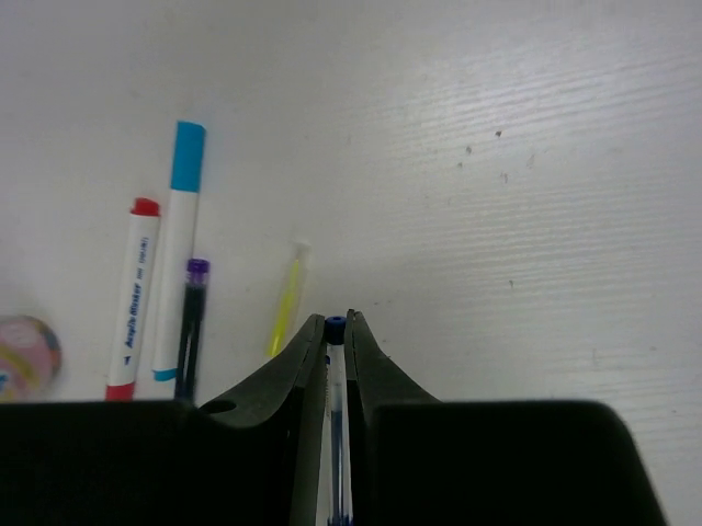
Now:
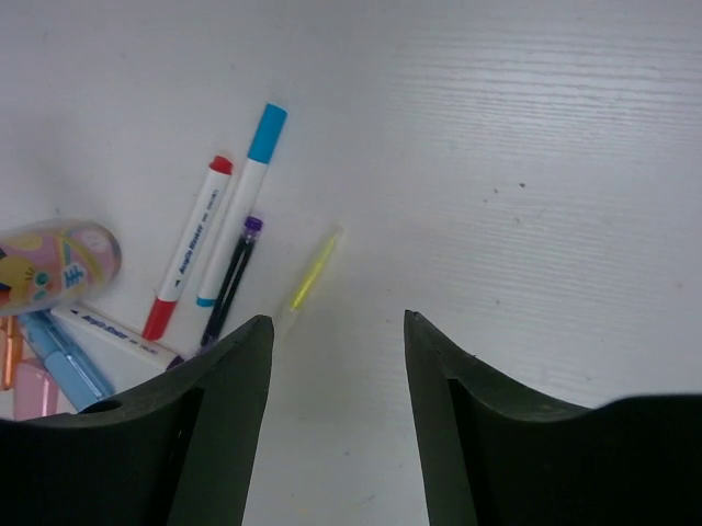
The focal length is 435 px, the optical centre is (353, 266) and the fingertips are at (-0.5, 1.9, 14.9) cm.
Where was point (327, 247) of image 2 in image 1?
[293, 272]
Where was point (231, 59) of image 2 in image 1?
[126, 84]
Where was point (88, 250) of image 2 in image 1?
[10, 347]
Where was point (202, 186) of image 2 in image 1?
[127, 237]
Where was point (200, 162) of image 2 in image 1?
[119, 211]
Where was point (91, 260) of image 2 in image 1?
[16, 358]
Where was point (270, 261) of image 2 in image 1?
[229, 306]
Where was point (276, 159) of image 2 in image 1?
[207, 184]
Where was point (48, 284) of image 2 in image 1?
out of view
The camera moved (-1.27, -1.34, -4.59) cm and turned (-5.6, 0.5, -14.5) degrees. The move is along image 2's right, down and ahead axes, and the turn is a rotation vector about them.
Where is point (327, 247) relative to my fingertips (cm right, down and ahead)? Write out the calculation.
Same point in image 1: (293, 272)
Lens distortion: small
Corrected for the turn = (293, 272) rotated by (5.6, -0.5, 14.5) degrees = (295, 214)
Parallax in y = 214 - 247 = -33 px
Pixels from centre = 214 - 266 = -52 px
Depth = (focal length * move down - pixels from centre * move ahead) / parallax = (435 * (-1.34) - (-52) * (-4.59)) / (-33) = (-582.9 - 238.68) / (-33) = -821.58 / (-33) = 24.9 cm
Right of the camera = (x - centre x) * depth / focal length = (327 - 353) * 24.9 / 435 = -1.5 cm
Down from the camera = (y - centre y) * depth / focal length = (247 - 266) * 24.9 / 435 = -1.1 cm
From the fingertips = (right, down, depth) - fingertips = (-1.5, -1.1, 24.9) - (-0.5, 1.9, 14.9) = (-1.0, -3.0, 10.0) cm
Between the fingers? no
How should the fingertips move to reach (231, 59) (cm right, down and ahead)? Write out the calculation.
Same point in image 1: (126, 84)
Lens distortion: small
Corrected for the turn = (126, 84) rotated by (5.6, -0.5, 14.5) degrees = (170, -25)
Parallax in y = -25 - 59 = -84 px
Pixels from centre = -25 - 266 = -291 px
Depth = (focal length * move down - pixels from centre * move ahead) / parallax = (435 * (-1.34) - (-291) * (-4.59)) / (-84) = (-582.9 - 1335.69) / (-84) = -1918.59 / (-84) = 22.8 cm
Right of the camera = (x - centre x) * depth / focal length = (231 - 353) * 22.8 / 435 = -6.4 cm
Down from the camera = (y - centre y) * depth / focal length = (59 - 266) * 22.8 / 435 = -10.8 cm
From the fingertips = (right, down, depth) - fingertips = (-6.4, -10.8, 22.8) - (-0.5, 1.9, 14.9) = (-5.9, -12.7, 7.9) cm
Between the fingers? no
